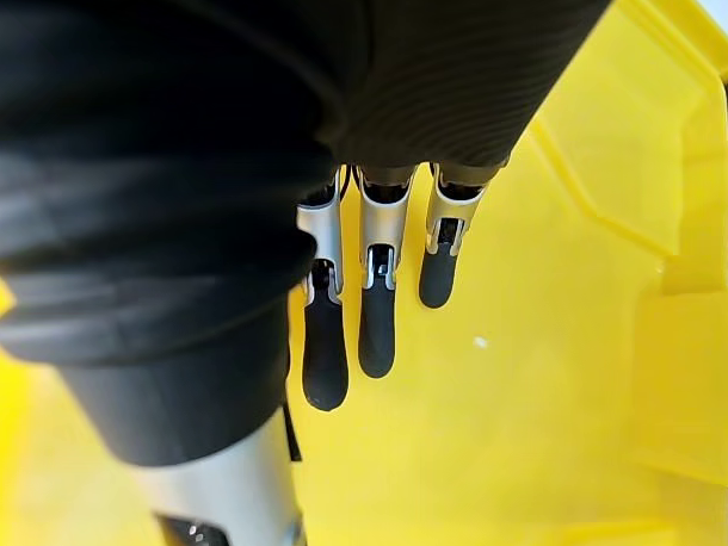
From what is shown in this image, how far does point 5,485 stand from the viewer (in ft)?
0.365

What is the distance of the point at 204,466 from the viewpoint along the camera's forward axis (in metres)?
0.059

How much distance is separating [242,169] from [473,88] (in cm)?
4.1

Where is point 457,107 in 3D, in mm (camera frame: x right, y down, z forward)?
(17, -30, 67)

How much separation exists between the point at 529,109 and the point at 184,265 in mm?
69

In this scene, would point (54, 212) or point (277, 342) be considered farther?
point (277, 342)

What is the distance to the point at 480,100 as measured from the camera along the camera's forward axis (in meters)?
0.065

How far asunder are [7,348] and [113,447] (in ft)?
0.074

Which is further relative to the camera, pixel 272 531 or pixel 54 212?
pixel 272 531

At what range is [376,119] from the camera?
0.068 metres

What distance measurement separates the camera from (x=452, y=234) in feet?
0.457

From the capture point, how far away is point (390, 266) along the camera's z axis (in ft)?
0.475

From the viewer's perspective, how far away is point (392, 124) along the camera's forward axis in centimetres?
7.0

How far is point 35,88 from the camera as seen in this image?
0.118 feet

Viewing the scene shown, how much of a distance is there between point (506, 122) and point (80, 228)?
7.3 cm

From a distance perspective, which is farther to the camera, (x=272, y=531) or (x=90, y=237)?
(x=272, y=531)

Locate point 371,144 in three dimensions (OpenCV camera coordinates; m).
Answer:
(0.002, -0.027, 0.077)

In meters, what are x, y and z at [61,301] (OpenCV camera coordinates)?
(-0.040, 0.004, 0.047)

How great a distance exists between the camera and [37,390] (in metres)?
0.117

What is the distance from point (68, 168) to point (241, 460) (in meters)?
0.051

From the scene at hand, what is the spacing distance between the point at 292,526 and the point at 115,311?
0.058m
